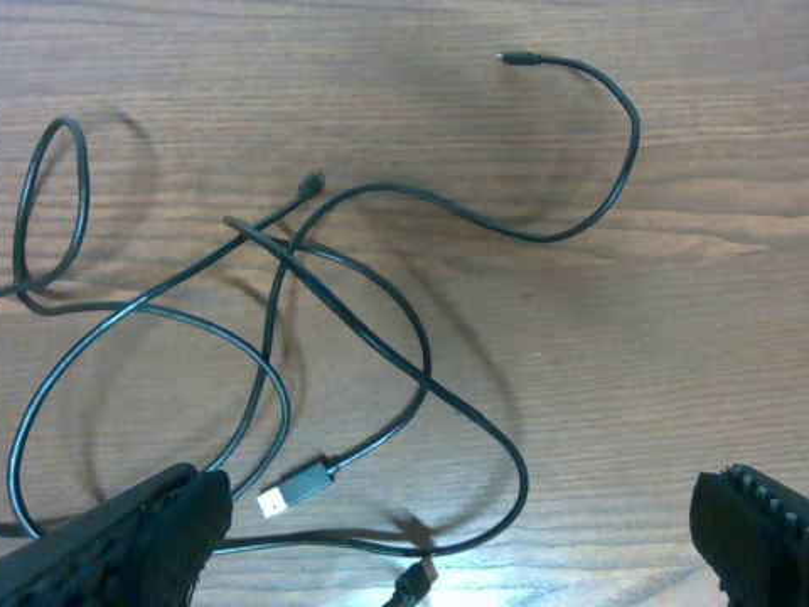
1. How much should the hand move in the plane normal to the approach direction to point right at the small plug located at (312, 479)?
left 82 millimetres, then down 144 millimetres
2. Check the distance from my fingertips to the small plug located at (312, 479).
around 225 millimetres
